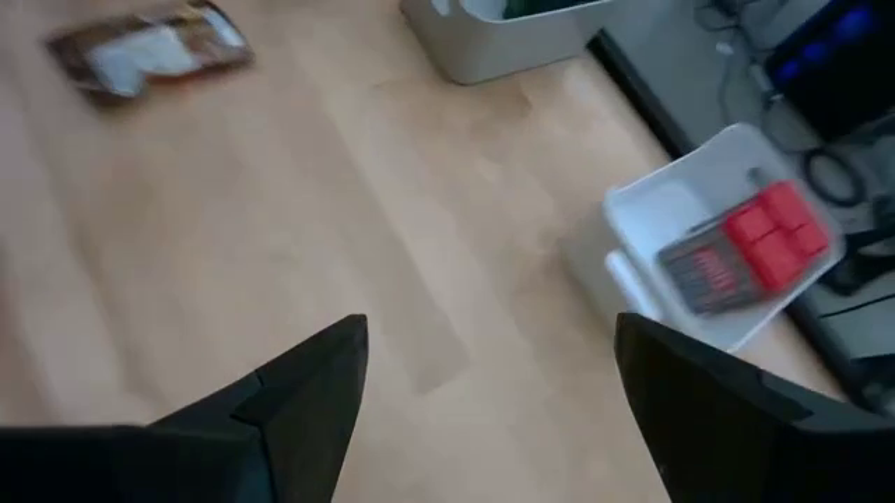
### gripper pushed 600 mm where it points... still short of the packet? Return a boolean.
False

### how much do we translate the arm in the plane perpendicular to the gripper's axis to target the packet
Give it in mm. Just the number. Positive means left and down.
[236, -80]

